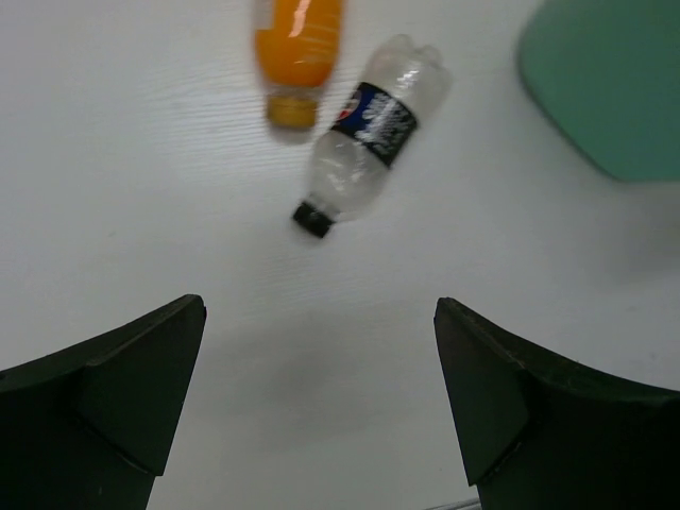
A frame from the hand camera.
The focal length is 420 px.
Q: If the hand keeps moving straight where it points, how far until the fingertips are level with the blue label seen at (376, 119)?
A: 17.2 centimetres
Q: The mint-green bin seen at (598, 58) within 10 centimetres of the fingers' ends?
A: no
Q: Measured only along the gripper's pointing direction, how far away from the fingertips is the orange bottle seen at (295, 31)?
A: 20.1 centimetres
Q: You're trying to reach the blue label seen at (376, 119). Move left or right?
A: right
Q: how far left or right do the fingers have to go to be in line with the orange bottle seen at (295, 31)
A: 1.9 centimetres left
